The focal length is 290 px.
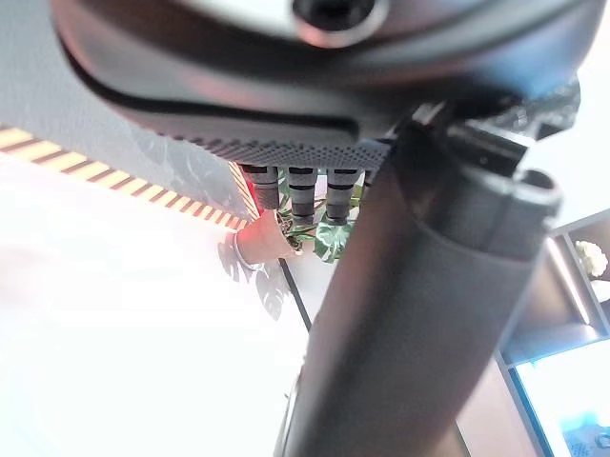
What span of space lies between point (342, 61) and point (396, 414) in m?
0.073

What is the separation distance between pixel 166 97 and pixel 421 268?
0.209 feet

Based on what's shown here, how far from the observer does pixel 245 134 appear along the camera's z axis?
7.0 cm

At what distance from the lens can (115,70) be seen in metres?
0.056

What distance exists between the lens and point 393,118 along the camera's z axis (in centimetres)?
6.0

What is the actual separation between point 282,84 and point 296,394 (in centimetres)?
7.9

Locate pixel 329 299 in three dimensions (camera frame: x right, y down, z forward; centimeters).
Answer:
(0.3, 1.6, 7.7)

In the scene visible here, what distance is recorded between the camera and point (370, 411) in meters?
0.065

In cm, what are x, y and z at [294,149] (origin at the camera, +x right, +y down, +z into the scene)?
(-0.7, -2.4, 7.9)

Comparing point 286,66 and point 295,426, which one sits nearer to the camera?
point 286,66

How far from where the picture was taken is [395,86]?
2.08 inches

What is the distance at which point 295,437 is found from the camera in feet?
0.264

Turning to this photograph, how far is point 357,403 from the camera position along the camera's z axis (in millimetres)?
65

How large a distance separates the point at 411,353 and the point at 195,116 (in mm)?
70

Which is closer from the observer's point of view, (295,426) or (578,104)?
(578,104)

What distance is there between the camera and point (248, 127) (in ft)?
0.218

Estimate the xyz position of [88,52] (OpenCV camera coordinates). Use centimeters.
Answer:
(-4.4, -3.5, 5.4)

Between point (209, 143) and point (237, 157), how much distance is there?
11 mm

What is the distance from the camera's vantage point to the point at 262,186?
13.4 cm

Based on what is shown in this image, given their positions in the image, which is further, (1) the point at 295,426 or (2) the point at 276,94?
(1) the point at 295,426

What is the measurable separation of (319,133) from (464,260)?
0.134 feet
